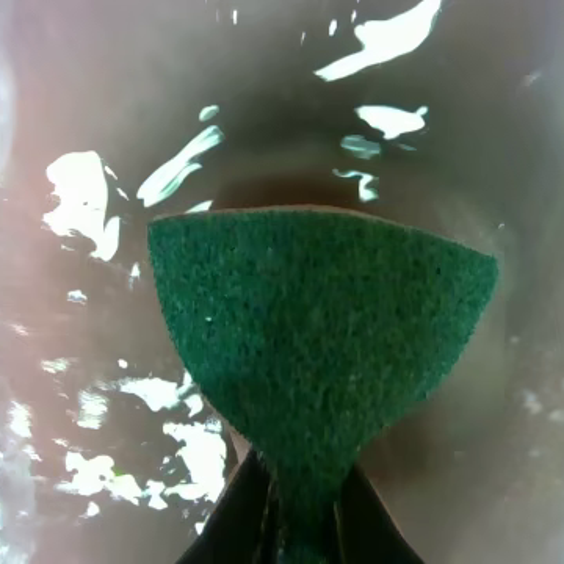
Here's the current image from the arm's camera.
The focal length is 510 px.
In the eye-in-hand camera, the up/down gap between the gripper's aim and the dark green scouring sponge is 3.7 cm up.
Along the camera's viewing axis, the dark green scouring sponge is 7.4 cm out.
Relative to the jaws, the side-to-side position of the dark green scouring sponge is 0.4 cm right.
